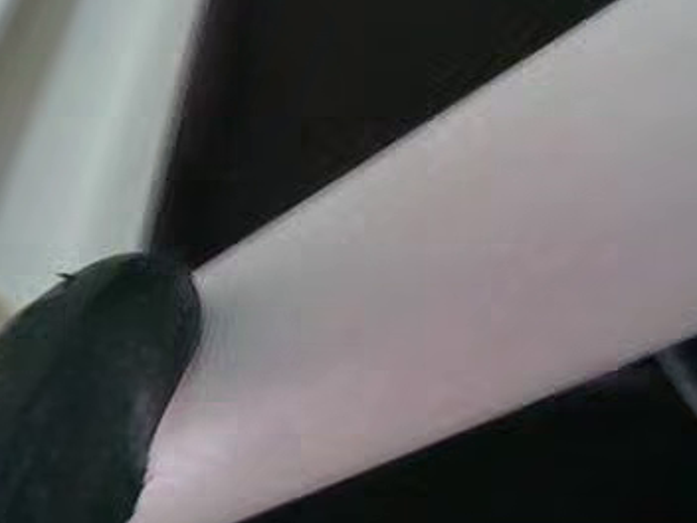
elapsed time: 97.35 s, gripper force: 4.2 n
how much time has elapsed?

97.35 s have elapsed.

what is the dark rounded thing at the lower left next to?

it's next to the lower left end of the wide pale band.

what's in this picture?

a blurry close-up of a dark rounded fingertip-like shape beside a wide pale pinkish band, with black areas around it and another pale strip at the upper left.

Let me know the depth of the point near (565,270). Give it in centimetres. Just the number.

7.7

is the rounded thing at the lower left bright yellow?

no, it's dark, nearly black

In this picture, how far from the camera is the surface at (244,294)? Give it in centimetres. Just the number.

9.8

